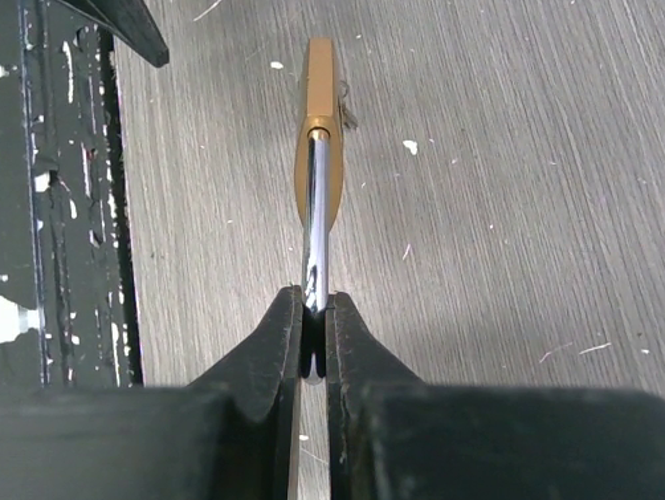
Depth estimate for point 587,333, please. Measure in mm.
285 millimetres.
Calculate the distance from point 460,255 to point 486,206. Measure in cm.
3.3 centimetres.
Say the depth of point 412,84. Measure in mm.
323 millimetres.
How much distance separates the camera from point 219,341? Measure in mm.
321 millimetres.
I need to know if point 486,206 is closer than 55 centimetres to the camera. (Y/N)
Y.
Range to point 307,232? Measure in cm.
14.6 centimetres.
